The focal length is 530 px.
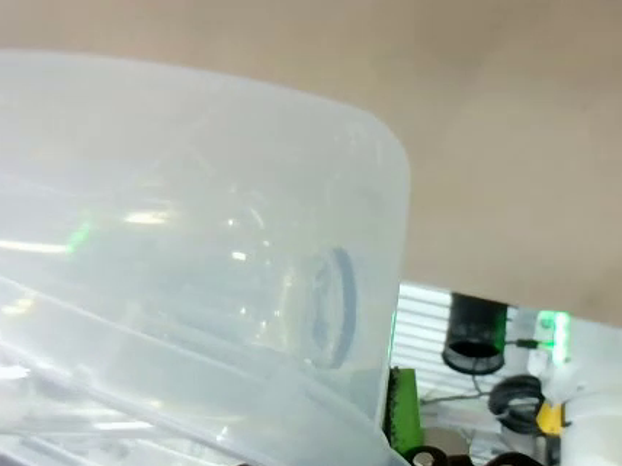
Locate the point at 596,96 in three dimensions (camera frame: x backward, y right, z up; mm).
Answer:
(-295, 178, 92)

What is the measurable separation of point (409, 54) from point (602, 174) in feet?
0.526

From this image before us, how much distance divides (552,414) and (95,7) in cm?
77.2

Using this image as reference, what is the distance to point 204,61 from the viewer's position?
0.370m

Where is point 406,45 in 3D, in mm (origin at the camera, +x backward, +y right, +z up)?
(-317, 58, 120)

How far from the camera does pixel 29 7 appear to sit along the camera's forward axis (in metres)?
0.368

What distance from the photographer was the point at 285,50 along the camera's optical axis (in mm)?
344

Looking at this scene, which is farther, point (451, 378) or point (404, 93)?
point (451, 378)

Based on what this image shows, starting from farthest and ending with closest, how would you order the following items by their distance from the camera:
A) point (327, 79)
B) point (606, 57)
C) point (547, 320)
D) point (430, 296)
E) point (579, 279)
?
1. point (430, 296)
2. point (547, 320)
3. point (579, 279)
4. point (327, 79)
5. point (606, 57)

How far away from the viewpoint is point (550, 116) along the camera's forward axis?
319 mm

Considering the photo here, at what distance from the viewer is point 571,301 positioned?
16.99 inches

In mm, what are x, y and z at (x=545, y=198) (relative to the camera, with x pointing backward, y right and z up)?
(-365, 173, 29)

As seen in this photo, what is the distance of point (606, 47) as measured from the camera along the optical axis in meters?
0.270

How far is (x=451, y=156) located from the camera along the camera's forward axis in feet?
1.205

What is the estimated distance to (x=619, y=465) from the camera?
1.461ft

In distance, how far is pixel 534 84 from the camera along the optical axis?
12.05 inches

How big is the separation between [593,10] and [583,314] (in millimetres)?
289

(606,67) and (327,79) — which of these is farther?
(327,79)

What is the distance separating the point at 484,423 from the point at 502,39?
2.631 ft

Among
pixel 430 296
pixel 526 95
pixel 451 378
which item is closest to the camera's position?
pixel 526 95

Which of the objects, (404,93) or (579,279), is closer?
(404,93)

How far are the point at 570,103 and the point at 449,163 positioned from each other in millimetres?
99

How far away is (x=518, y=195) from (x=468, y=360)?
0.321m
